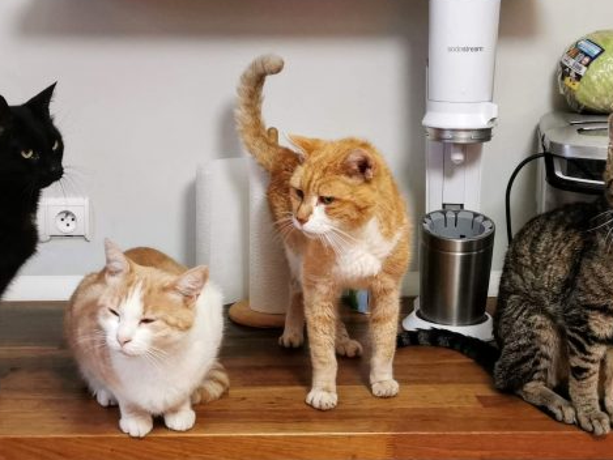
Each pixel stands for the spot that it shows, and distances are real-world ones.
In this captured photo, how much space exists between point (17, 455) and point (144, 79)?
2.56 ft

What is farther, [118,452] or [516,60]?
[516,60]

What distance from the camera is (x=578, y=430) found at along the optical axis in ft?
4.46

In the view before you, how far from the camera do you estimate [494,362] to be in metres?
1.56

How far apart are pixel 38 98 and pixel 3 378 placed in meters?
0.46

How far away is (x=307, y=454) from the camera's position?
1323mm

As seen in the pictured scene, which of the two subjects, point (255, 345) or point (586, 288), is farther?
point (255, 345)

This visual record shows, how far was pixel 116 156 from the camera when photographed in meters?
1.80

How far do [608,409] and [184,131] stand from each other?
901mm

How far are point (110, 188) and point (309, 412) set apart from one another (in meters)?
0.67

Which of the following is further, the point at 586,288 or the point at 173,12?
the point at 173,12

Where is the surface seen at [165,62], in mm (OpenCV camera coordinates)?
(-268, -320, 1769)

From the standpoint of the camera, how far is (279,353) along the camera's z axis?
1.63 metres

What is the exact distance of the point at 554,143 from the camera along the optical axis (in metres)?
1.59

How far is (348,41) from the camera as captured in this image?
180 centimetres

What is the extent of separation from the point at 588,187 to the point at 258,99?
56 centimetres

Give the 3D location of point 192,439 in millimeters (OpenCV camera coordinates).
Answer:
(-159, 293, 1305)

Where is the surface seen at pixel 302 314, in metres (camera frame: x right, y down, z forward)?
(-0.01, 0.15, 1.64)

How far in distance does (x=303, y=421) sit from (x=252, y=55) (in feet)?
2.44

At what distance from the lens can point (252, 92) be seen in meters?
1.59

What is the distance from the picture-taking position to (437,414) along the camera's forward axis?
4.58 ft
